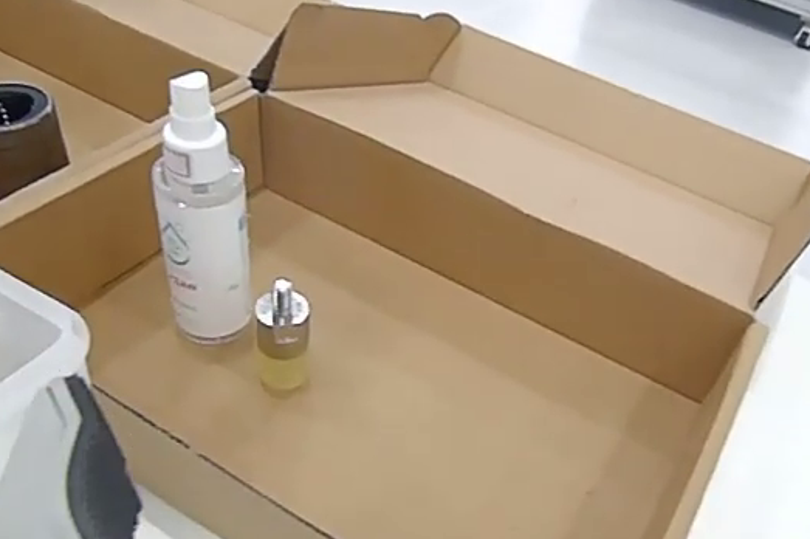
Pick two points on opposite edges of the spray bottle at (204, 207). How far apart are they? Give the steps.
Physical size ≈ 3.9 cm
Opposite edges: (156, 213), (245, 203)
Size in pixels = √((245 - 156)² + (213 - 203)²) = 90 px
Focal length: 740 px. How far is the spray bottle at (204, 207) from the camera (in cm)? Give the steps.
Distance = focal length · physical size / size in pixels = 740 · 3.9 / 90 = 32.1 cm
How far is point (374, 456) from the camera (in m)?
0.35
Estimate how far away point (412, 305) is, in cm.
43.2
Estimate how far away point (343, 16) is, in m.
0.49
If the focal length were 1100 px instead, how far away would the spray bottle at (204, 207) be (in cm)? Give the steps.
Distance = focal length · physical size / size in pixels = 1100 · 3.9 / 90 = 47.7 cm
